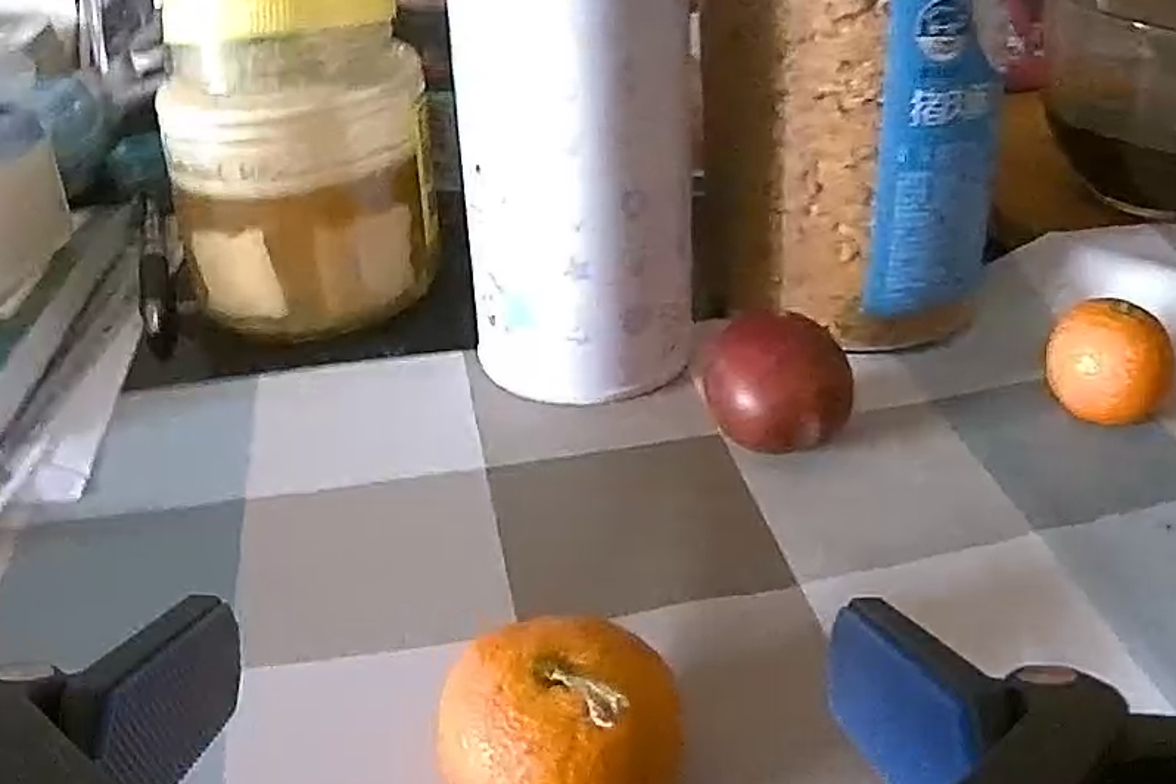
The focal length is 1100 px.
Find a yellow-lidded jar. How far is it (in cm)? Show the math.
Position in the image: (288, 98)
Endpoints: (169, 170), (423, 142)
Size in the image = √((423 - 169)² + (170 - 142)²) = 256 px
Physical size ≈ 8.1 cm
Distance = focal length × physical size / size in the image = 1100 × 8.1 / 256 = 34.8 cm
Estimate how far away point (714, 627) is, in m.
0.232
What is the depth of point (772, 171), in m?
0.310
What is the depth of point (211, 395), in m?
0.329
